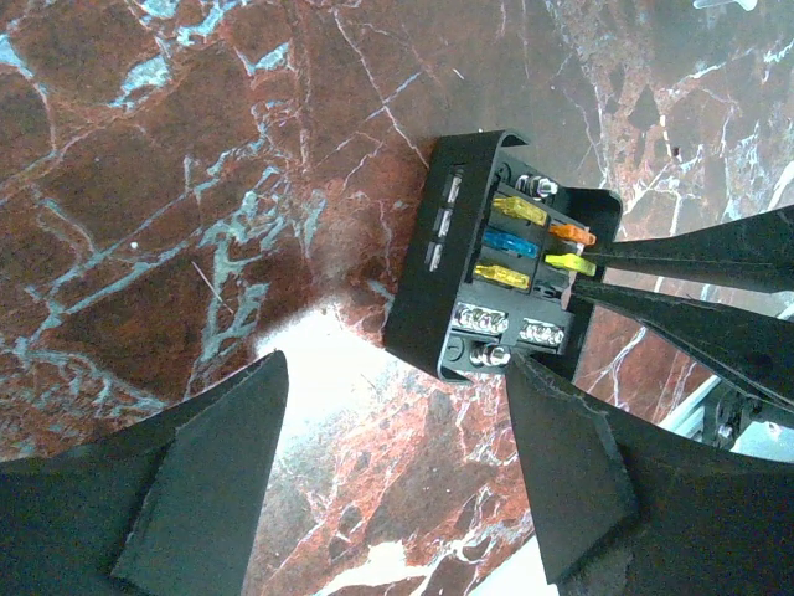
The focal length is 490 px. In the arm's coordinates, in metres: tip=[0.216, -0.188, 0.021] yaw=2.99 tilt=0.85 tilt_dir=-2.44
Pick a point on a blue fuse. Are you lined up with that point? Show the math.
Blue fuse: at (494, 239)
Where the gripper would land if lowered vertically: (331, 332)
Offset right in the image ≈ 0.051 m
Offset up in the image ≈ 0.031 m
Image right, in the arm's axes = (cos(yaw), sin(yaw)) = (cos(2.99), sin(2.99)) = (-0.989, 0.151)
Image up, in the arm's axes = (-sin(yaw), cos(yaw)) = (-0.151, -0.989)
Move = offset right · image right + offset up · image up = 0.051 · (-0.989, 0.151) + 0.031 · (-0.151, -0.989) = (-0.055, -0.023) m
Goal = tip + move = (0.216, -0.188) + (-0.055, -0.023) = (0.161, -0.211) m
Distance to move = √((-0.055)² + (-0.023)²) = 0.060 m
Lined up (within 0.02 m)? 0.060 ≥ 0.02, so no
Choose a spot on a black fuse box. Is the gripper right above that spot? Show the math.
Black fuse box: at (455, 322)
Where the gripper would land if lowered vertically: (331, 332)
Offset right in the image ≈ 0.034 m
Offset up in the image ≈ 0.004 m
Image right, in the arm's axes = (cos(yaw), sin(yaw)) = (cos(2.99), sin(2.99)) = (-0.989, 0.151)
Image up, in the arm's axes = (-sin(yaw), cos(yaw)) = (-0.151, -0.989)
Move = offset right · image right + offset up · image up = 0.034 · (-0.989, 0.151) + 0.004 · (-0.151, -0.989) = (-0.034, 0.001) m
Goal = tip + move = (0.216, -0.188) + (-0.034, 0.001) = (0.182, -0.187) m
Distance to move = √((-0.034)² + 0.001²) = 0.034 m
Lined up (within 0.02 m)? 0.034 ≥ 0.02, so no
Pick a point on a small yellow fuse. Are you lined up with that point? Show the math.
Small yellow fuse: at (563, 261)
Where the gripper would land if lowered vertically: (331, 332)
Offset right in the image ≈ 0.085 m
Offset up in the image ≈ 0.020 m
Image right, in the arm's axes = (cos(yaw), sin(yaw)) = (cos(2.99), sin(2.99)) = (-0.989, 0.151)
Image up, in the arm's axes = (-sin(yaw), cos(yaw)) = (-0.151, -0.989)
Move = offset right · image right + offset up · image up = 0.085 · (-0.989, 0.151) + 0.020 · (-0.151, -0.989) = (-0.087, -0.007) m
Goal = tip + move = (0.216, -0.188) + (-0.087, -0.007) = (0.129, -0.195) m
Distance to move = √((-0.087)² + (-0.007)²) = 0.087 m
Lined up (within 0.02 m)? 0.087 ≥ 0.02, so no
